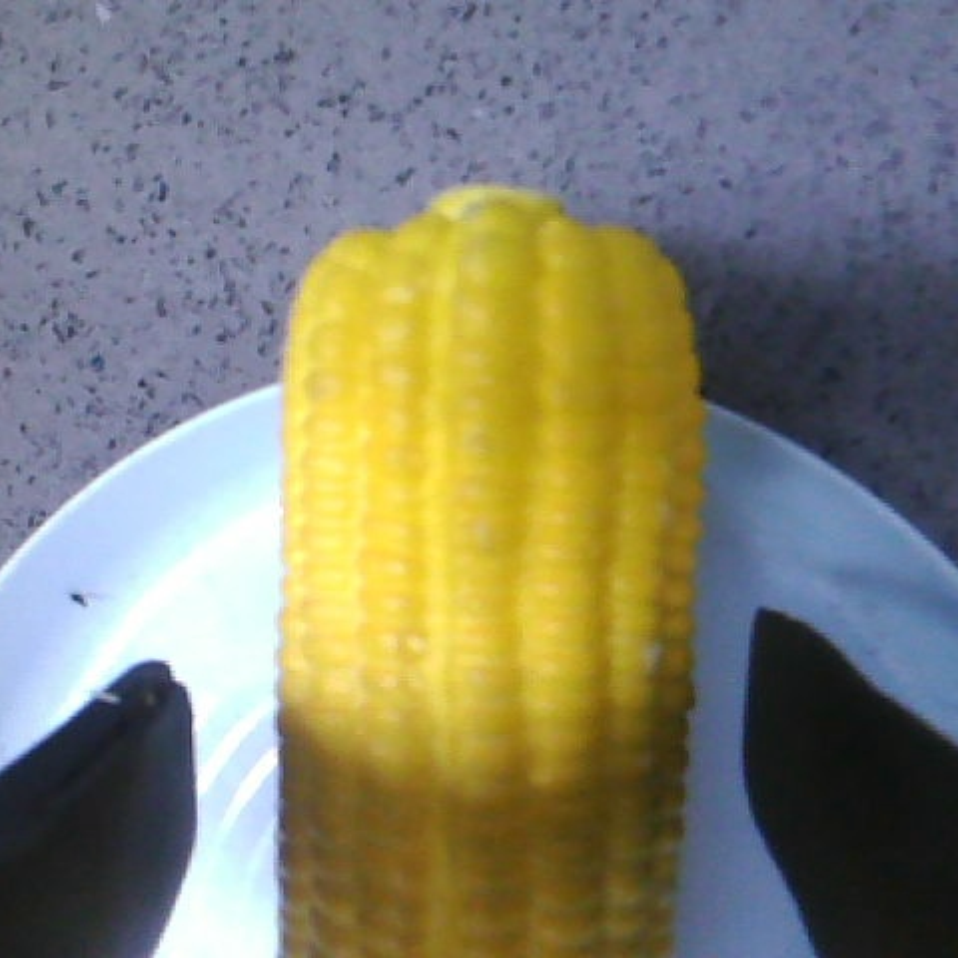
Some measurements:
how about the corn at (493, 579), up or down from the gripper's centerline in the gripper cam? up
